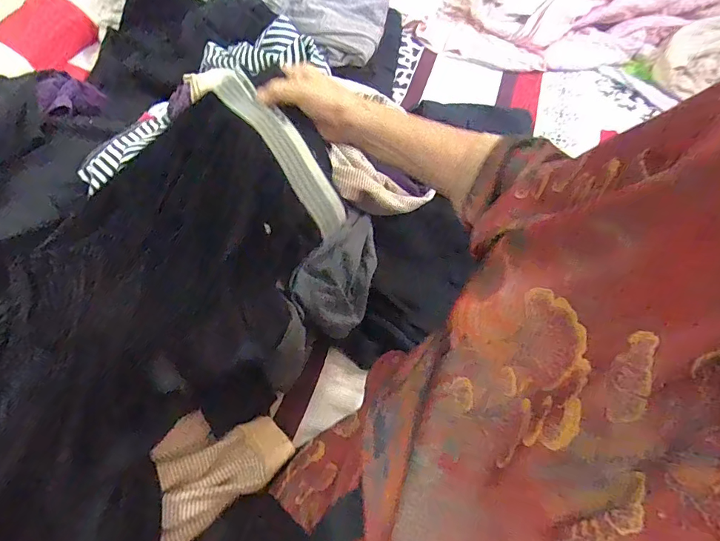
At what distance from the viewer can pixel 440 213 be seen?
0.69 metres

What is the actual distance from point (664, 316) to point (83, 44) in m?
1.20

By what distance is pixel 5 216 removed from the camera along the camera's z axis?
0.58m

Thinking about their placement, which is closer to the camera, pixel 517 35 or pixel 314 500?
pixel 314 500

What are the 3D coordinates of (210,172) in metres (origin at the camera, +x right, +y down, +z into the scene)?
(-0.159, -0.104, 0.455)

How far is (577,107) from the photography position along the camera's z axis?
950 millimetres

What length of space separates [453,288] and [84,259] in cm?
49.9

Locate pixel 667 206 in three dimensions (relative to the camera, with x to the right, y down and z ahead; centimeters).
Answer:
(13.8, -2.9, 20.1)

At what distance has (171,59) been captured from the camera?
889 mm

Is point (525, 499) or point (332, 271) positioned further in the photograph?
point (332, 271)

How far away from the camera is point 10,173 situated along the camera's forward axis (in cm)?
60.1

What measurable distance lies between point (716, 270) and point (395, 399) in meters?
0.19

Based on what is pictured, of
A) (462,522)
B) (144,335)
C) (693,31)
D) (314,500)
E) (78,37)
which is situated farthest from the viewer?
(693,31)

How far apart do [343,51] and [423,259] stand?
16.59 inches

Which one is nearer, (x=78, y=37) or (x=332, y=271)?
(x=332, y=271)

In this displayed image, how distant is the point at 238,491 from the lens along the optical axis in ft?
1.56

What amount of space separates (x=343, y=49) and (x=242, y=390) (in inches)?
24.75

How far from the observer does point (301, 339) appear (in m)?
0.54

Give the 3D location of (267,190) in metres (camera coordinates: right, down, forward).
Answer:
(-0.101, -0.088, 0.471)

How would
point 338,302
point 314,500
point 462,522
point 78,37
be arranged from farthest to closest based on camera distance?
point 78,37
point 338,302
point 314,500
point 462,522

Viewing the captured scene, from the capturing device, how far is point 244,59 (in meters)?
0.75

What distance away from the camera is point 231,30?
2.795 ft

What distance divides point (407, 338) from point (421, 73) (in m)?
0.71
